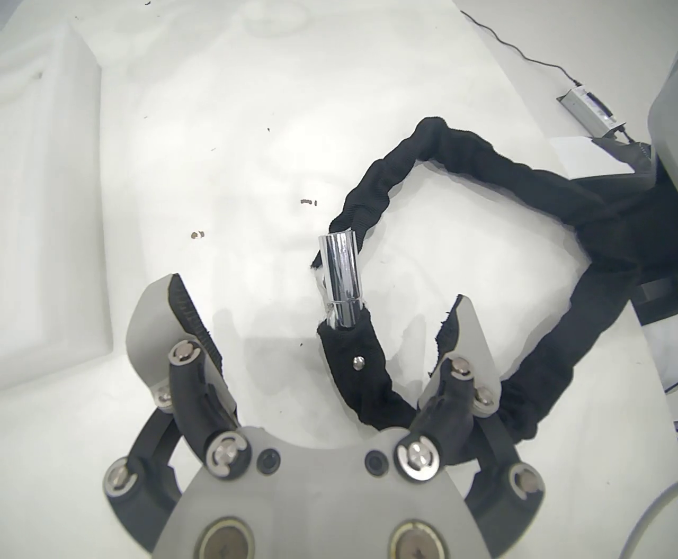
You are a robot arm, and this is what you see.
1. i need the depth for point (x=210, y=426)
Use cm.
about 6.6 cm
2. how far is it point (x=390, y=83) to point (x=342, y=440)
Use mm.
about 282 mm
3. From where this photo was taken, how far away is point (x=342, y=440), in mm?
about 134 mm
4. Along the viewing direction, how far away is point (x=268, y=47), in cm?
about 23.7 cm
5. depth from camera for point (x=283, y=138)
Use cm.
about 20.1 cm
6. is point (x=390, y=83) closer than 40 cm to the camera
yes
